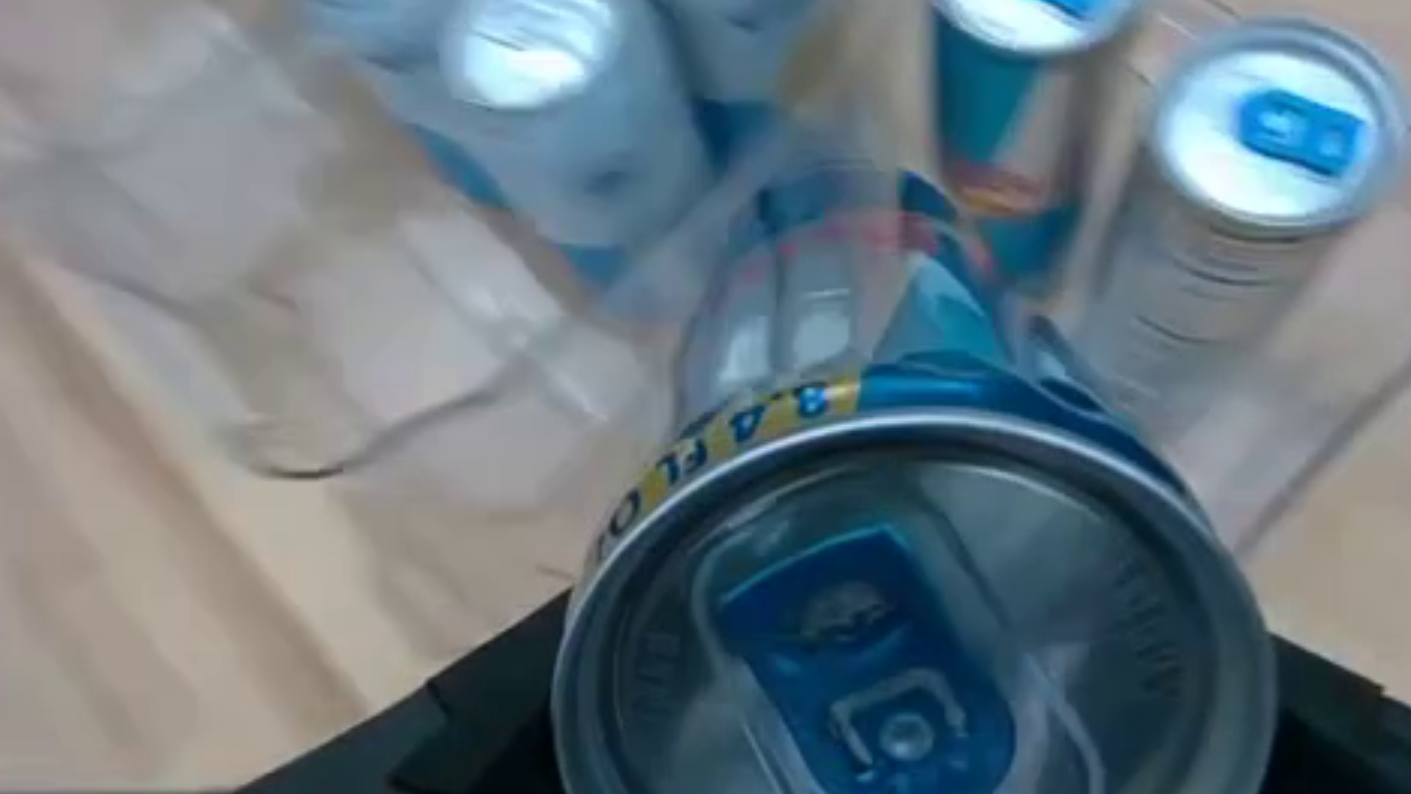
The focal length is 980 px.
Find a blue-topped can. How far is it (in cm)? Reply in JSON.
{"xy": [919, 699], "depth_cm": 7.5}
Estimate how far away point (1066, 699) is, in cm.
7.5
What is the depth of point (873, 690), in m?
0.075
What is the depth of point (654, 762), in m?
0.076
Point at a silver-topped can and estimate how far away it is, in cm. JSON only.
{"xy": [1268, 166], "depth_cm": 19.7}
